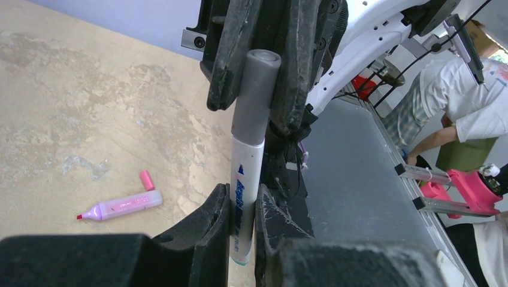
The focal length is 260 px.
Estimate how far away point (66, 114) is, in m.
0.391
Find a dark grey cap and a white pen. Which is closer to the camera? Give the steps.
Dark grey cap: pixel (254, 95), depth ≈ 8.3 cm
White pen: pixel (244, 197), depth ≈ 11.3 cm
Depths: 8.3 < 11.3
Closer to the camera: dark grey cap
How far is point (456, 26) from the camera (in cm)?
50.4
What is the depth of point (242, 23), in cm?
7.7
